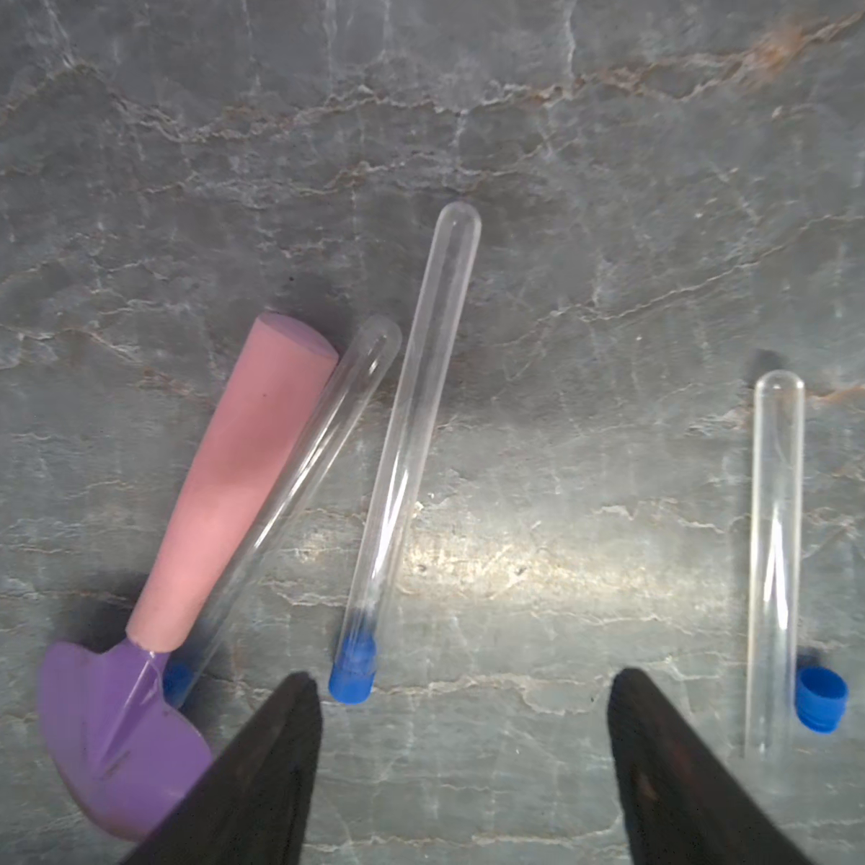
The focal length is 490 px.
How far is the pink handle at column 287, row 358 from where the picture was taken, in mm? 134
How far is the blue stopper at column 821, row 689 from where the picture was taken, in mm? 177
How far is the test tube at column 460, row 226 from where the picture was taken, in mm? 147
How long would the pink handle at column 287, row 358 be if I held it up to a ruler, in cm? 10.2
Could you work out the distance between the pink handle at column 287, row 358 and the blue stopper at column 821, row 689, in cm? 21.4
